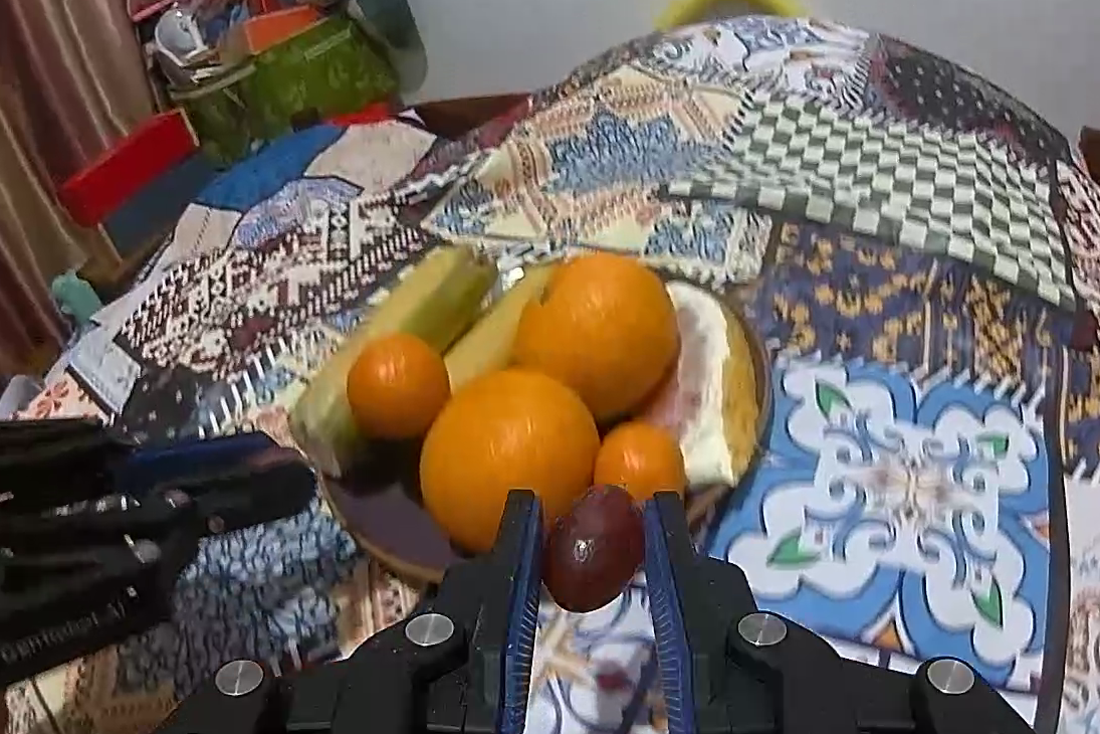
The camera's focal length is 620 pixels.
would the plate at pixel <378, 505> travel farther from the camera or closer to it on its way to the small dark round fruit at pixel <595, 546>? Answer: Closer
Is the small dark round fruit at pixel <595, 546> narrow enough to fit in the gripper, which opens to 4cm? Return a boolean. Answer: True
Taking the patchwork cloth at pixel <918, 187> as the fixed target, in which direction, right or left, must the small dark round fruit at pixel <595, 546> travel within the frame? Answer: Right
Seen from the camera, does the plate at pixel <378, 505> have to move closer or farther to get over to the patchwork cloth at pixel <918, 187>? Answer: Farther
To place the small dark round fruit at pixel <595, 546> at the plate at pixel <378, 505>, which direction across the image would it travel, left or right? Answer: Left
